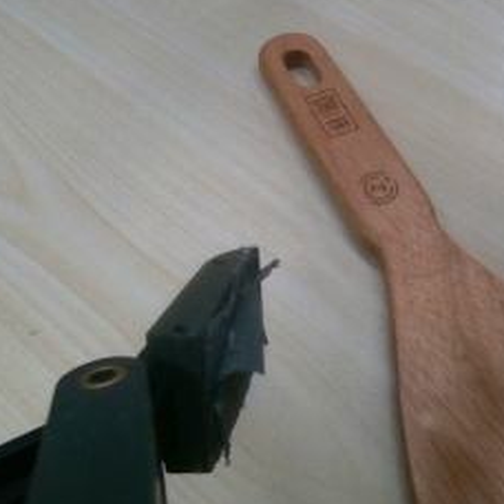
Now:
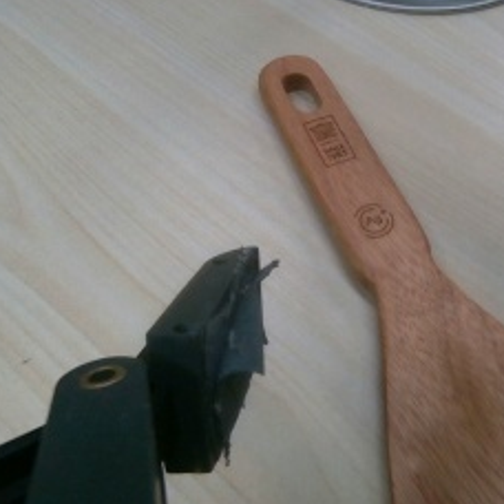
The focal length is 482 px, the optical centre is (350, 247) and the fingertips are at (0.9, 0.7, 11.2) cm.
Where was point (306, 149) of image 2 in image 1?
[308, 121]
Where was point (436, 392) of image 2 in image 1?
[446, 351]
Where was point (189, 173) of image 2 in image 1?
[191, 148]
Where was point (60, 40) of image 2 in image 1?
[59, 24]
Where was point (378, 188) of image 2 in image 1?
[381, 156]
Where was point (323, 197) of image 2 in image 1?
[328, 167]
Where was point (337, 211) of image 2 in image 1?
[341, 179]
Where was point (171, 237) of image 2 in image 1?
[175, 210]
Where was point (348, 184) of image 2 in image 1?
[351, 154]
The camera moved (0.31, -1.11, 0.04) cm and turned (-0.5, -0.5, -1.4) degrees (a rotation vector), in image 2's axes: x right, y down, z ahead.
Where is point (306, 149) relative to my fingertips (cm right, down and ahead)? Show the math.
Match in image 1: (308, 121)
Lens distortion: small
Without the rotation = (308, 121) rotated by (0.5, 0.5, 1.4) degrees = (315, 116)
Parallax in y = 116 - 149 = -33 px
Pixels from centre = 116 - 247 = -131 px
Depth = (focal length · move down - pixels from centre · move ahead) / parallax = (482 · (-1.11) - (-131) · 0.04) / (-33) = (-535.02 - (-5.24)) / (-33) = -529.78 / (-33) = 16.1 cm
Right of the camera = (x - centre x) · depth / focal length = (306 - 350) · 16.1 / 482 = -1.5 cm
Down from the camera = (y - centre y) · depth / focal length = (149 - 247) · 16.1 / 482 = -3.3 cm
From the fingertips = (right, down, depth) - fingertips = (-1.5, -3.3, 16.1) - (0.9, 0.7, 11.2) = (-2.4, -4.0, 4.9) cm
If I closed now, would that point be between the fingertips? no
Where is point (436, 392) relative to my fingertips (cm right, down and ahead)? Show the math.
Match in image 1: (446, 351)
Lens distortion: small
Without the rotation = (446, 351) rotated by (0.5, 0.5, 1.4) degrees = (448, 349)
Parallax in y = 349 - 392 = -43 px
Pixels from centre = 349 - 247 = 102 px
Depth = (focal length · move down - pixels from centre · move ahead) / parallax = (482 · (-1.11) - 102 · 0.04) / (-43) = (-535.02 - 4.08) / (-43) = -539.1 / (-43) = 12.5 cm
Right of the camera = (x - centre x) · depth / focal length = (436 - 350) · 12.5 / 482 = 2.2 cm
Down from the camera = (y - centre y) · depth / focal length = (392 - 247) · 12.5 / 482 = 3.8 cm
From the fingertips = (right, down, depth) - fingertips = (2.2, 3.8, 12.5) - (0.9, 0.7, 11.2) = (1.3, 3.1, 1.3) cm
If I closed now, would that point be between the fingertips? no
